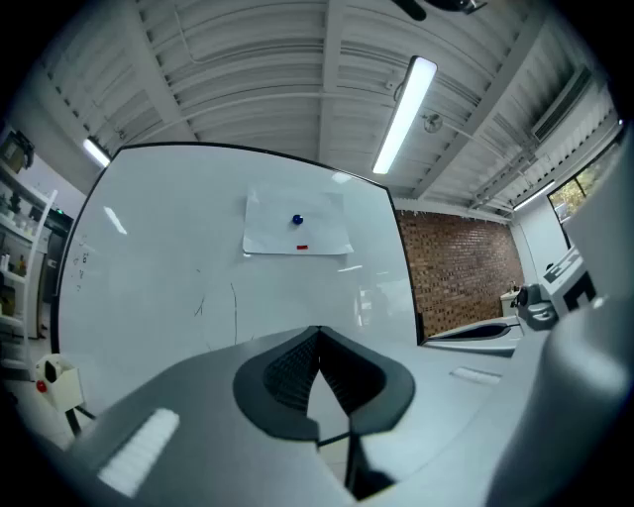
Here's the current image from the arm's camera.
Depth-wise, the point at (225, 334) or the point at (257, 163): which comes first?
The point at (225, 334).

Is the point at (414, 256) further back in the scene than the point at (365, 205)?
Yes.

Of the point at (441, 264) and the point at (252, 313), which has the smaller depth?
The point at (252, 313).

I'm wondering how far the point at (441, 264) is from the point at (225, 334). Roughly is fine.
Around 2535 millimeters.

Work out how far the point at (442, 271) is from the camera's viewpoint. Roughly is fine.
Around 1780 millimeters.

